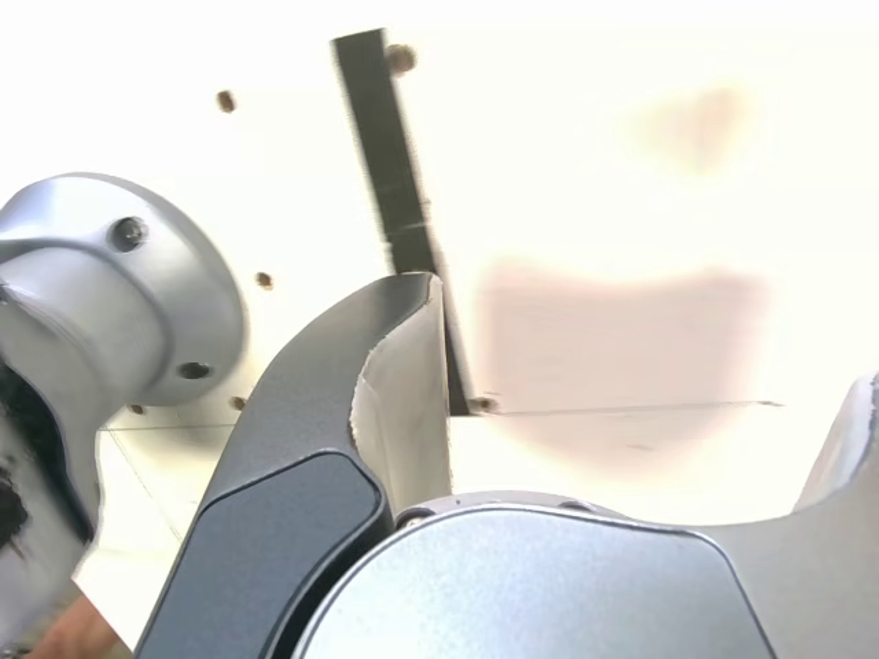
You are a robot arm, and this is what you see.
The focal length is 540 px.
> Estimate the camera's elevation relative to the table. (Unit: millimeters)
181 mm
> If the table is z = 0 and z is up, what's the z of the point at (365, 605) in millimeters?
151 mm
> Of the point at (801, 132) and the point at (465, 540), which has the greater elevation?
the point at (465, 540)
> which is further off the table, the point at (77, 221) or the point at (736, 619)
the point at (736, 619)
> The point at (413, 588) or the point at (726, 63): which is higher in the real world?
the point at (413, 588)
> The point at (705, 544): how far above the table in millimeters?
142 mm
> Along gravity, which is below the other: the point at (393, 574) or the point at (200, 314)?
the point at (200, 314)
